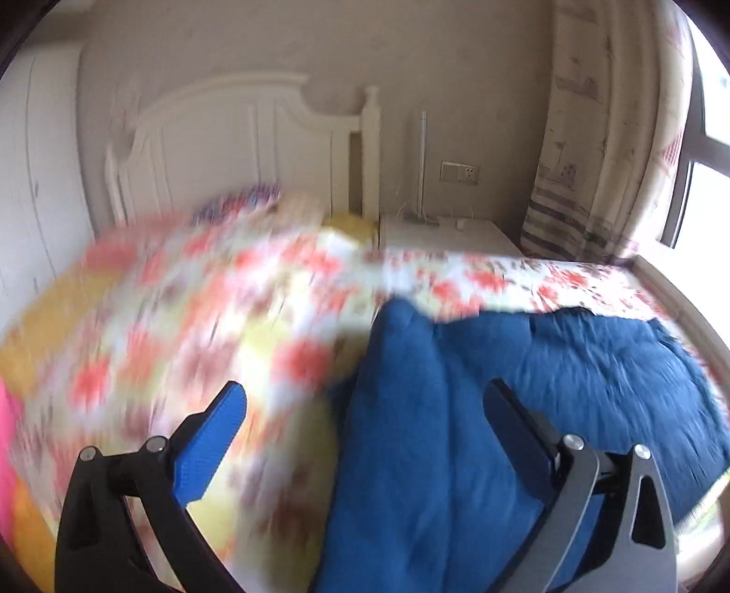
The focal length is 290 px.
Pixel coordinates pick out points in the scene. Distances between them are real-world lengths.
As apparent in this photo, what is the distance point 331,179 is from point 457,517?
3.791ft

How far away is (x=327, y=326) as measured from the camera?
37.6cm

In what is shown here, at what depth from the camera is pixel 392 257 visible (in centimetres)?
53.7

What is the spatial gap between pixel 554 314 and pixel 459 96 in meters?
1.013

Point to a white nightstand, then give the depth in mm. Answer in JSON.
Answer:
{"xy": [441, 234], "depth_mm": 1018}

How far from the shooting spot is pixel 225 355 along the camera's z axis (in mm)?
280

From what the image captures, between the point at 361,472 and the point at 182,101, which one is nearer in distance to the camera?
the point at 361,472

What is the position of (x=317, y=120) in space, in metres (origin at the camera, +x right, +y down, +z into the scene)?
(-0.186, -0.692, 0.960)

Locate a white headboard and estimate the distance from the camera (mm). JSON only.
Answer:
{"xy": [236, 136], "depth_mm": 987}

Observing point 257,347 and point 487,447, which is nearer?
point 487,447

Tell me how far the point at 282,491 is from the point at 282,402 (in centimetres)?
9.8

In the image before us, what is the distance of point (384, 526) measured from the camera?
153 millimetres

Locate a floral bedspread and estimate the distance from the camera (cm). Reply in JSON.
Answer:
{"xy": [204, 299], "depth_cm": 33.6}

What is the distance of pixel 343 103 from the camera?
37.14 inches

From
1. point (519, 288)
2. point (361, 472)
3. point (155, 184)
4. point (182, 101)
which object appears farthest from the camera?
point (155, 184)

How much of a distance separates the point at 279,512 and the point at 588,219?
1.033m

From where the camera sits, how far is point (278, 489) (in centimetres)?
19.8

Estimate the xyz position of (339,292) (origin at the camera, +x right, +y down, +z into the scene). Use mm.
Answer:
(-39, -7, 441)

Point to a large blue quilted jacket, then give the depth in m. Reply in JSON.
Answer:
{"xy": [552, 369], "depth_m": 0.273}

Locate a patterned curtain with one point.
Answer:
(599, 136)

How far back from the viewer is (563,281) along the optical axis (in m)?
0.482

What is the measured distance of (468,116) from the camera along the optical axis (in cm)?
94.3
